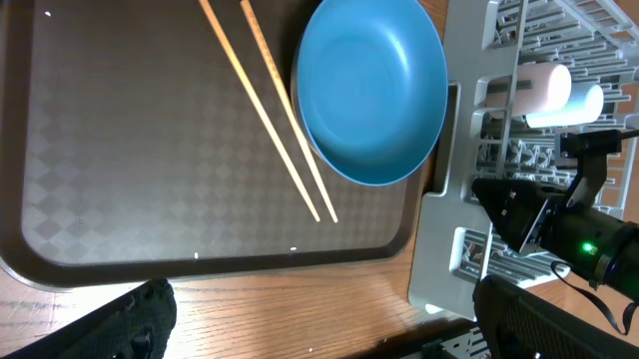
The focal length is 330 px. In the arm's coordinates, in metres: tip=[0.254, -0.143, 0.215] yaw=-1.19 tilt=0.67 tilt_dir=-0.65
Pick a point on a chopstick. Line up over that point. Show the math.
Chopstick: at (230, 50)
Spot straight below the gripper: (174, 189)
Error right in the picture ~ 0.051 m
Error up in the picture ~ 0.122 m
Picture right, in the arm's axes = (cos(yaw), sin(yaw)) = (cos(-1.19), sin(-1.19)) = (0.372, -0.928)
Picture up, in the arm's axes = (-sin(yaw), cos(yaw)) = (0.928, 0.372)
Move = error right * picture right + error up * picture up = 0.051 * (0.372, -0.928) + 0.122 * (0.928, 0.372) = (0.132, -0.002) m
Target = tip + move = (0.254, -0.143) + (0.132, -0.002) = (0.386, -0.145) m
Length of the move = sqrt(0.132**2 + (-0.002)**2) = 0.132 m
Lined up already (within 0.02 m)? 0.132 >= 0.02, so no
